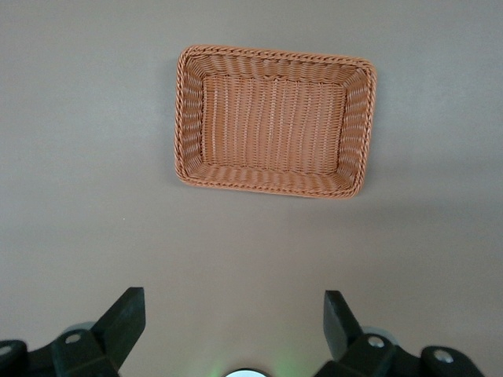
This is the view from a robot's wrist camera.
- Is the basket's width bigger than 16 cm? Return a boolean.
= true
